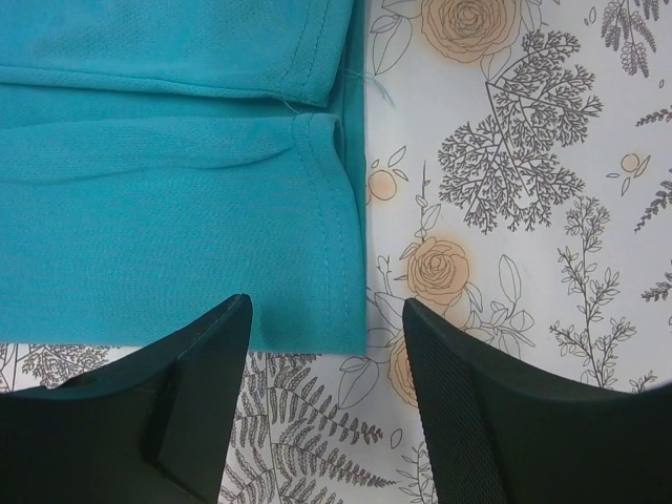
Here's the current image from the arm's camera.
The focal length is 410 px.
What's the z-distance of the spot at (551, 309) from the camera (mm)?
The depth is 172 millimeters.

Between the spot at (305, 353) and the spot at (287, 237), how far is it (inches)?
I get 2.0 inches.

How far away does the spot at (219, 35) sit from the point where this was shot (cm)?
About 16.6 centimeters.

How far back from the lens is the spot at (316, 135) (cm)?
15.7 centimeters or so.

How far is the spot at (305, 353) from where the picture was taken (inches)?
Depth: 6.9 inches.

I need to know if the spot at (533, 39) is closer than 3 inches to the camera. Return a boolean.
False

